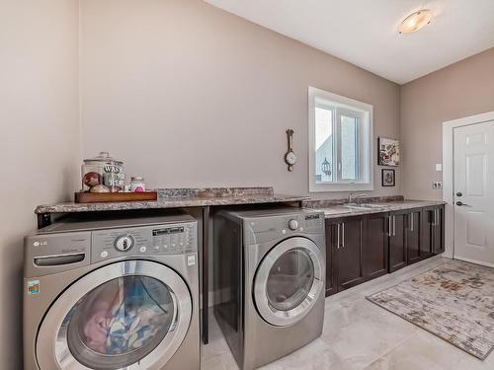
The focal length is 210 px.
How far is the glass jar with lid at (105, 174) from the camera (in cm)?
134.2
